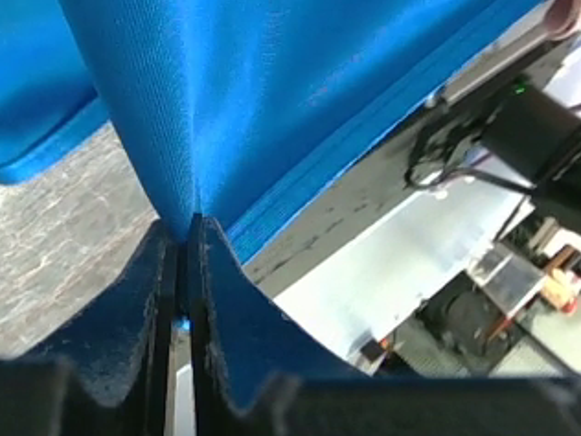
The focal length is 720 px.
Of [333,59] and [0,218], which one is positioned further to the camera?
[0,218]

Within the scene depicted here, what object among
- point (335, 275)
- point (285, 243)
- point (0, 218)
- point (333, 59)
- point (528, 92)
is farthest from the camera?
point (335, 275)

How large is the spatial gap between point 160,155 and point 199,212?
0.071ft

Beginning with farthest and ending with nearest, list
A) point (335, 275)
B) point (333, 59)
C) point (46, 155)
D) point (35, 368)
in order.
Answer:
point (335, 275) → point (46, 155) → point (333, 59) → point (35, 368)

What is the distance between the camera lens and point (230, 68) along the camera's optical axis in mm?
169

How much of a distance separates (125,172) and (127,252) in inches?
2.44

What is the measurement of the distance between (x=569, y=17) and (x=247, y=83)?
35.3cm

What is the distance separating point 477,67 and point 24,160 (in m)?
0.363

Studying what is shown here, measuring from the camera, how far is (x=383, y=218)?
0.608 meters

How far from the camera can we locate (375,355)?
988 mm

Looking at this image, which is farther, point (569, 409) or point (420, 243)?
point (420, 243)

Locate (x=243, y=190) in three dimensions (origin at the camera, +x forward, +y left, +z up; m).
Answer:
(0.174, 0.012, 0.007)

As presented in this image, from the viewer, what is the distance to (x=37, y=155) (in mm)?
220

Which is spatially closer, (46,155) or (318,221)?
(46,155)

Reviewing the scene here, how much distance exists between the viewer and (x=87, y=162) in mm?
259

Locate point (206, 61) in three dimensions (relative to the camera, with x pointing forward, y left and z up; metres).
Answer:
(0.162, 0.019, 0.036)

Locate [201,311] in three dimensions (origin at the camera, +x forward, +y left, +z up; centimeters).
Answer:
(9.8, 1.2, -1.3)

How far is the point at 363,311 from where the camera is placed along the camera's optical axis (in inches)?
31.92

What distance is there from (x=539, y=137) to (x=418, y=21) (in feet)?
1.245

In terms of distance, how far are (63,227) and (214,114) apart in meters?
0.136

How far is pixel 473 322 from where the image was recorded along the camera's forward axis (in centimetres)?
419.4

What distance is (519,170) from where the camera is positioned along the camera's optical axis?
1.874 ft

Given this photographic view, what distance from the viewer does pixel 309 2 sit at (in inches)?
7.19
